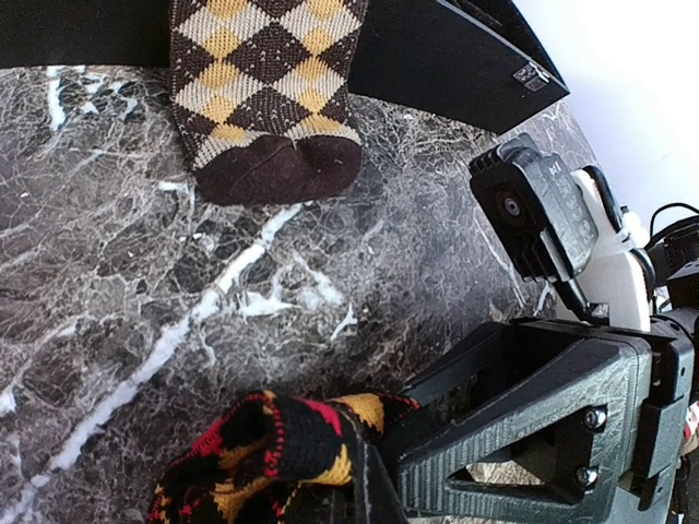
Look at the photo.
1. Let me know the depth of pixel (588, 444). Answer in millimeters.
approx. 87 mm
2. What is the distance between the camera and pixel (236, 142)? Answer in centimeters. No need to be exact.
approx. 13 cm
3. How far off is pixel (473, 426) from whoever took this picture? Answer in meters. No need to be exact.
approx. 0.09 m
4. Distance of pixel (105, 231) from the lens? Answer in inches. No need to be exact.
approx. 4 in
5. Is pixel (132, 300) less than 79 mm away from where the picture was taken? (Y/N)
N
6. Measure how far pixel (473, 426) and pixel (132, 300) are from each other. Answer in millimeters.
approx. 110 mm
